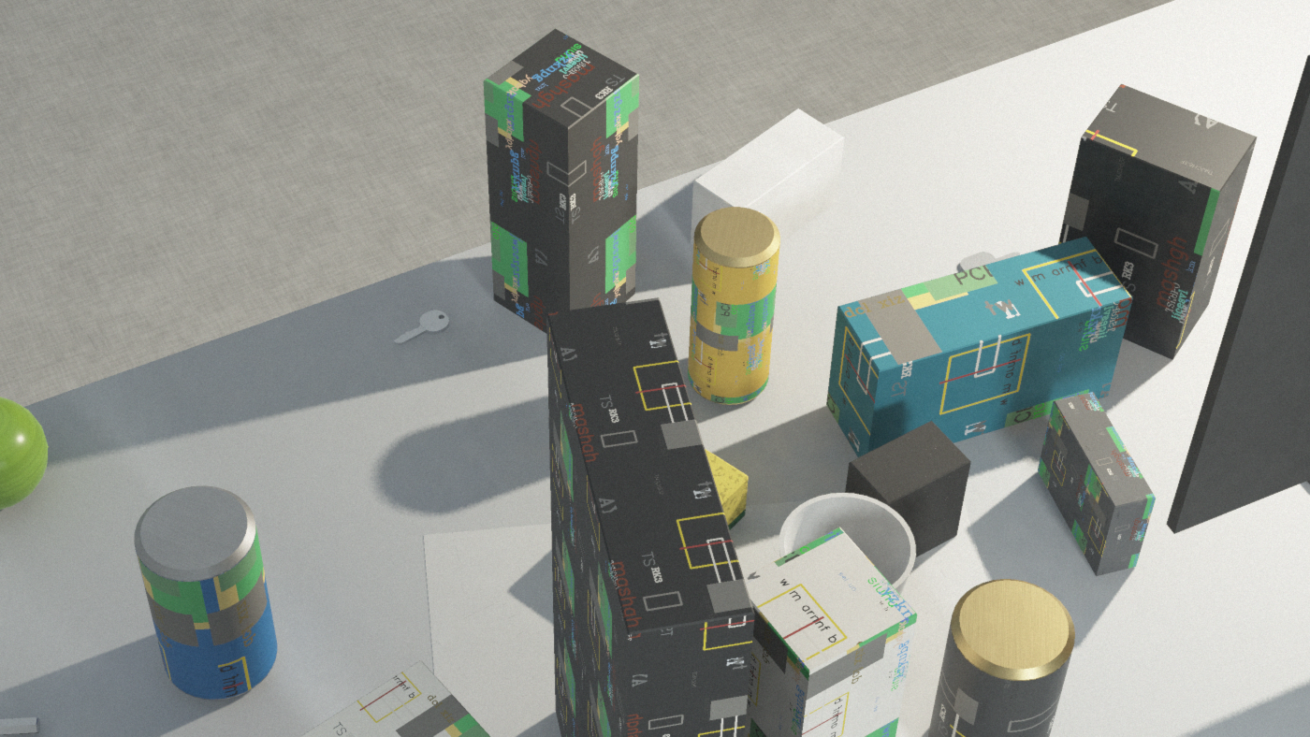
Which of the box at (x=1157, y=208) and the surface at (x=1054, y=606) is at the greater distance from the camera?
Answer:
the box at (x=1157, y=208)
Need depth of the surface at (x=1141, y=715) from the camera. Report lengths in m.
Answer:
1.31 m
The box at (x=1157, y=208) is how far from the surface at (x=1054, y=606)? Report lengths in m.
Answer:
0.33 m
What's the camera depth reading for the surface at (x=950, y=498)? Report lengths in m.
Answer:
1.35 m
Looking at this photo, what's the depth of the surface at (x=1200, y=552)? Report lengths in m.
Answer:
1.39 m
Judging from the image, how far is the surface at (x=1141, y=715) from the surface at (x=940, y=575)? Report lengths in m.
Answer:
0.15 m
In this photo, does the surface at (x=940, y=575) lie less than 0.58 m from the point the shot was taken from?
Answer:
no
